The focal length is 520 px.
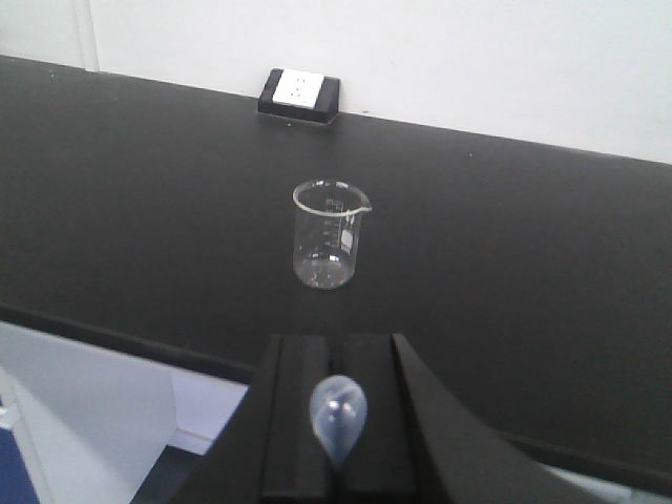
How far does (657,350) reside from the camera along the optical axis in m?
0.49

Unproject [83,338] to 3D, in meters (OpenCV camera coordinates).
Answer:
(-0.226, 0.093, 0.468)

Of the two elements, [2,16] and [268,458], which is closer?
[268,458]

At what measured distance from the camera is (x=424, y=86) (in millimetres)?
984

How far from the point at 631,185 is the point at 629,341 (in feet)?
1.41

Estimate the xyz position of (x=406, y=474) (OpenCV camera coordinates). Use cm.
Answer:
(1.1, 3.7, 8.0)

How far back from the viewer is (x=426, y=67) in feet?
3.17

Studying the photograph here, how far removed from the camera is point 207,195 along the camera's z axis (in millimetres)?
686

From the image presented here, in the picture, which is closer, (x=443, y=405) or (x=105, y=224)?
(x=443, y=405)

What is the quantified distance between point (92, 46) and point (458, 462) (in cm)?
125.7

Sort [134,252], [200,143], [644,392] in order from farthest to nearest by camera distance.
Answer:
1. [200,143]
2. [134,252]
3. [644,392]

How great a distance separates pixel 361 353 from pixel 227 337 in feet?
1.21

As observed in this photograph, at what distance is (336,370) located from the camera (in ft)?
0.36

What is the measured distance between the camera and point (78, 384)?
2.449 feet

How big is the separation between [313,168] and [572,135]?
50.4cm

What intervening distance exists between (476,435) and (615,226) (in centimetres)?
72.4

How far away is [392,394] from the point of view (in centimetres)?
9.8

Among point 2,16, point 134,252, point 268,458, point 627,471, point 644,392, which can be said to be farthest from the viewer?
point 2,16

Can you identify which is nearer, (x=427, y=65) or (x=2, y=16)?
(x=427, y=65)

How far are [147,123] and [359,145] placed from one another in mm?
370

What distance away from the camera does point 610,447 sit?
39.4cm

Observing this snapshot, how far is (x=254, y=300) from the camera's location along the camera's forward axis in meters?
0.51

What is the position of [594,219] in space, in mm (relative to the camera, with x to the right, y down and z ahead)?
(359, -21, 722)
